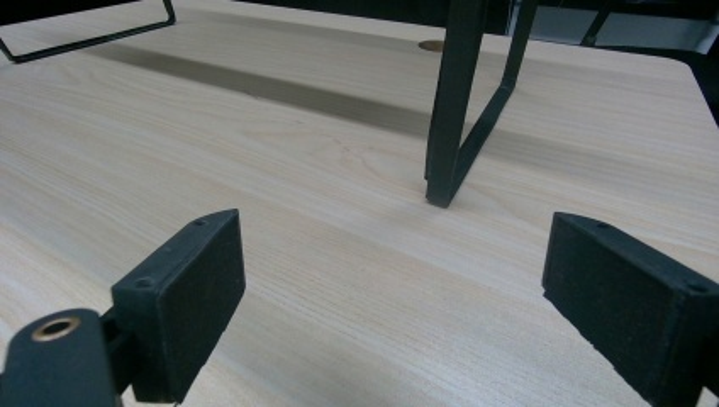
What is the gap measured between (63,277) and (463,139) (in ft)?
0.362

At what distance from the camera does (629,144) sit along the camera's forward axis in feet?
0.388

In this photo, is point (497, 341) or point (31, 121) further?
point (31, 121)

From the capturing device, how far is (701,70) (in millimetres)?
388

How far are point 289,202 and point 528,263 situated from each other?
5.7 centimetres

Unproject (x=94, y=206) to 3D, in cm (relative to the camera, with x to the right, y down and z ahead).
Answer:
(-6.7, 0.1, 9.2)

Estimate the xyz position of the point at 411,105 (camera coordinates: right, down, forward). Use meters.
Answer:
(0.020, -0.037, 0.141)

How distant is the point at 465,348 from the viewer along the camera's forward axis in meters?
0.063

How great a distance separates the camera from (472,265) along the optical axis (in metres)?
0.078

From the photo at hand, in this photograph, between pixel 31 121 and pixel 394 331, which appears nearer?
pixel 394 331

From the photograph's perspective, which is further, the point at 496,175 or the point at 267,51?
the point at 267,51

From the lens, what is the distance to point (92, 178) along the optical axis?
10.1 cm

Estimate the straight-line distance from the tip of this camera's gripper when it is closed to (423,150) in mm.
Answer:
26

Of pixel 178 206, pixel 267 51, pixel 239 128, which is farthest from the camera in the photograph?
pixel 267 51

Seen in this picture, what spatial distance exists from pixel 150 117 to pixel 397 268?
109 mm

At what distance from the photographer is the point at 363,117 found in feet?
0.437

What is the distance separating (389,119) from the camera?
13.2 cm

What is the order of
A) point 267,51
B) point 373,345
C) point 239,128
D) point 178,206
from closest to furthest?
point 373,345 < point 178,206 < point 239,128 < point 267,51

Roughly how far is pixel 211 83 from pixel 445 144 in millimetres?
119

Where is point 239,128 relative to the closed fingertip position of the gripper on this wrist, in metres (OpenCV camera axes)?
(-0.050, -0.032, 0.014)

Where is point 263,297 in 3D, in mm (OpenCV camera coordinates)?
(-18, 18, 71)

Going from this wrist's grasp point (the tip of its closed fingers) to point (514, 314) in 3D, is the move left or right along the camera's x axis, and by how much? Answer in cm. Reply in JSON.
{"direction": "right", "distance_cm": 2.0}

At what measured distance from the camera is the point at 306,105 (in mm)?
141

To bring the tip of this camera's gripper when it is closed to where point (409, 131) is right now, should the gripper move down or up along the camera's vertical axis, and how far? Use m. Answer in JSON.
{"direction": "up", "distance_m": 0.031}

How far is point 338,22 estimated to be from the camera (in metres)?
0.242

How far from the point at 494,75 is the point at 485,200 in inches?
3.81

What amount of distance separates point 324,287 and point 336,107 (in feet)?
0.277
